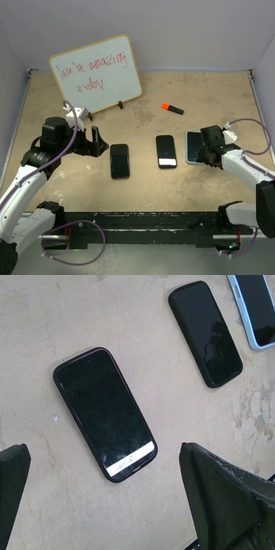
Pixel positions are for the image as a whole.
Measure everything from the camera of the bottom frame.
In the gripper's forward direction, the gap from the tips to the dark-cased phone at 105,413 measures 120 mm.
